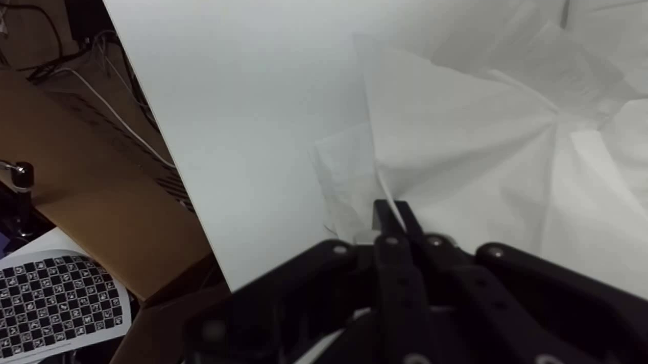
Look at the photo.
Query: Can you tell me which is farther away, the white tissue at (456, 126) or the brown carton at (93, 192)? Answer in a sentence.
Result: Looking at the white tissue at (456, 126) and the brown carton at (93, 192), the one further back is the brown carton.
Query: Depth-wise, the desk at (241, 111) or point (533, 185): which comes first? Answer in a sentence.
Result: Looking at the desk at (241, 111) and point (533, 185), what sits nearer the lens is point (533, 185).
Query: what is distance of the checkered sheet at (52, 300) to the camera
Answer in a sentence.
Result: From the viewpoint of this photo, the checkered sheet at (52, 300) is 727 mm away.
Query: Of point (419, 38) and point (86, 59), which has the smaller depth? Answer in a sentence.
Result: The nearer to the camera, of point (419, 38) and point (86, 59), is point (419, 38).
Query: Say the depth of point (481, 294). Answer in a sentence.
Result: The z-distance from the camera to point (481, 294) is 93 mm.
